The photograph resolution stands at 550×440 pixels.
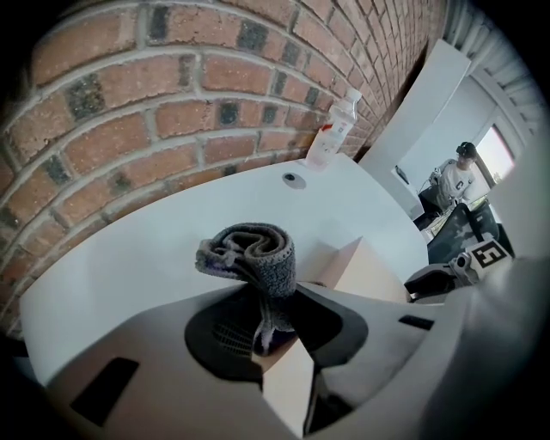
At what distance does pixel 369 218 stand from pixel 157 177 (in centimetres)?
47.4

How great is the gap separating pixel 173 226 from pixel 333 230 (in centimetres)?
27.7

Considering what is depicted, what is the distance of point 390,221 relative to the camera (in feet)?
1.157

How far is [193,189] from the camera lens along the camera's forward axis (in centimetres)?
20.4

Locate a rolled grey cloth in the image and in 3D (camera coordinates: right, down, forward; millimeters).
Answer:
[253,253], at (-13, 22, 83)

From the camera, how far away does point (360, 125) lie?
1.710ft

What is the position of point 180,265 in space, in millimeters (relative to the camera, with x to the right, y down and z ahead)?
(-119, 57, 139)

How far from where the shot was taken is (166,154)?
141 millimetres

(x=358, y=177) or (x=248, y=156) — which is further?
(x=358, y=177)

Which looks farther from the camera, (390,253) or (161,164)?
(390,253)

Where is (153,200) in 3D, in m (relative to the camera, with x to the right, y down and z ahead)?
(-0.204, -0.033, 0.173)

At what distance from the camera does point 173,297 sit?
0.384 ft

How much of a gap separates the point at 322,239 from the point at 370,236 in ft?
0.514

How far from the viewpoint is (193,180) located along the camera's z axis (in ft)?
0.688

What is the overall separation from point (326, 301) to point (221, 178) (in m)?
0.252

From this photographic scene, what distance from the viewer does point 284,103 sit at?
20.2 centimetres

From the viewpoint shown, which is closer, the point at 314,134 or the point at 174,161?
the point at 174,161

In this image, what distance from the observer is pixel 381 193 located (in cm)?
44.8
